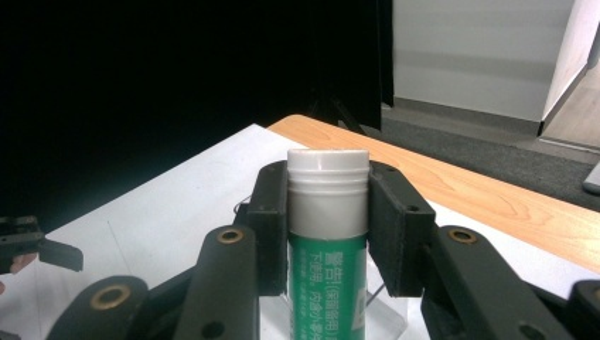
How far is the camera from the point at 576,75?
1607 millimetres

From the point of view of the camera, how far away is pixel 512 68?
1.32 metres

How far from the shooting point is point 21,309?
0.34 meters

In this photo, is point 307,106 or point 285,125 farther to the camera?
point 307,106

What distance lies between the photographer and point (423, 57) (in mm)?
1577

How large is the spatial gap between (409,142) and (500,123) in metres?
0.42

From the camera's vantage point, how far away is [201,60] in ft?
3.26

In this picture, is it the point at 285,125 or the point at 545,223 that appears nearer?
the point at 545,223

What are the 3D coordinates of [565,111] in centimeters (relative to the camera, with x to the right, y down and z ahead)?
(129.8, -28.5, 149.1)

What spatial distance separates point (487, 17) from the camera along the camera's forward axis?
1280mm

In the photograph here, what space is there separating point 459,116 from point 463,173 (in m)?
1.37

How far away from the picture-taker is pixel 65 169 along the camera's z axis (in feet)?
2.69

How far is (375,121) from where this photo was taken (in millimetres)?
1561

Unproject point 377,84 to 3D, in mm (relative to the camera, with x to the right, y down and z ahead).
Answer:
(364, -400, 1441)

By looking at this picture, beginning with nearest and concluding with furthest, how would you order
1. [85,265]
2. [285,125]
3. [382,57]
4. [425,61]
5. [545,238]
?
[545,238]
[85,265]
[285,125]
[425,61]
[382,57]

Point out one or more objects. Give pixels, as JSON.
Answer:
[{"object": "white cap", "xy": [326, 234]}]

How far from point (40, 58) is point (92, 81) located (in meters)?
0.11

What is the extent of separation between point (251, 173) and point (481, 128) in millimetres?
1461
